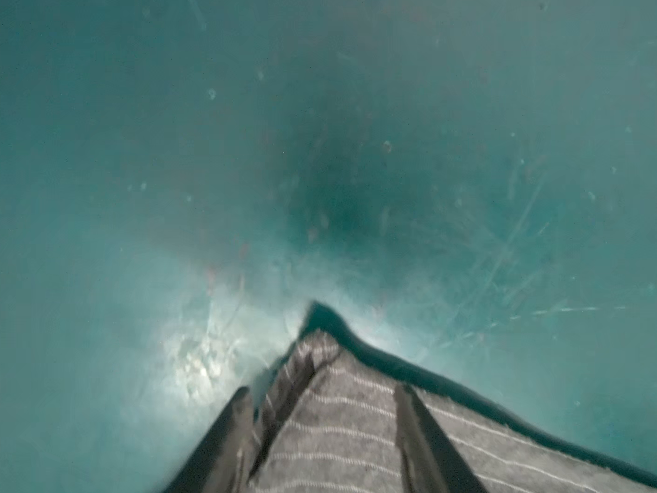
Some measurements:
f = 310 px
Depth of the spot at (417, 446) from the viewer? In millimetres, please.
78 millimetres
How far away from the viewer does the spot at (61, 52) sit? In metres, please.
0.093 metres
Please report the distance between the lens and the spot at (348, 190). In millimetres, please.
108 millimetres
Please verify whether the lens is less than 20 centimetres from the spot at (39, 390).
yep
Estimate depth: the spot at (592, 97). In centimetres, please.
10.4 centimetres
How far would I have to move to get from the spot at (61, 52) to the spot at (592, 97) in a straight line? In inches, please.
6.8 inches
